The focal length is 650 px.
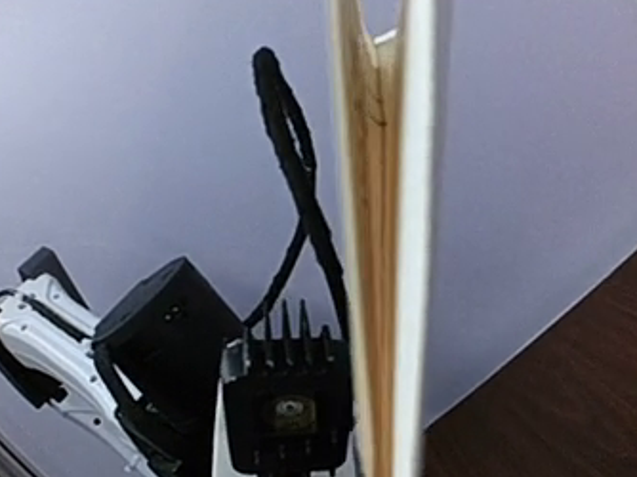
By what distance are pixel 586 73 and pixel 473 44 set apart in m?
0.163

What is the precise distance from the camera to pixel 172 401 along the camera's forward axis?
10.45 inches

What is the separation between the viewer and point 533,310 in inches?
31.32

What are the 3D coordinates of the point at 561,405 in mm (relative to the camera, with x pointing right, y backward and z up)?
(247, -616, -172)

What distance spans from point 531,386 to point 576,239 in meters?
0.224

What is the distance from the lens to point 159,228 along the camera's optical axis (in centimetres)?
69.2

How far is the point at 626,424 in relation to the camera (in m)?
0.537

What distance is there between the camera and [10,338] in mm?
451

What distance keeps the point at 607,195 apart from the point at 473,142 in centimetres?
21.0

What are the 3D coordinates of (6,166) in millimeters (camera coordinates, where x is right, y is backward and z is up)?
(-340, -648, 77)

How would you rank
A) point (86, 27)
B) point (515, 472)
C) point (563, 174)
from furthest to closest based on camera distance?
point (563, 174)
point (86, 27)
point (515, 472)

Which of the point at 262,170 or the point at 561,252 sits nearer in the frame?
the point at 262,170

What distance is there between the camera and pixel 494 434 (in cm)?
65.0

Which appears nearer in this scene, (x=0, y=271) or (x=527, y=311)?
(x=0, y=271)

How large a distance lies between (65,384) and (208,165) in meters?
0.290

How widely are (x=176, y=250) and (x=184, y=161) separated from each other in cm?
9.8

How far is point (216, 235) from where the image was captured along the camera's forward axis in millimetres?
706

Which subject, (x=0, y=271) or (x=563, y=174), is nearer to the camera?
(x=0, y=271)

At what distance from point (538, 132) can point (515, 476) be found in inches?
16.23

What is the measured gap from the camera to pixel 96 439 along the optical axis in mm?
726

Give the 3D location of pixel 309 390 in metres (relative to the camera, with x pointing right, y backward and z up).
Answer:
(-0.003, -0.174, -0.041)

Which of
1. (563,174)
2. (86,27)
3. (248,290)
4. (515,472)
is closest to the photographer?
(515,472)

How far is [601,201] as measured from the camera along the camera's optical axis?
790 millimetres
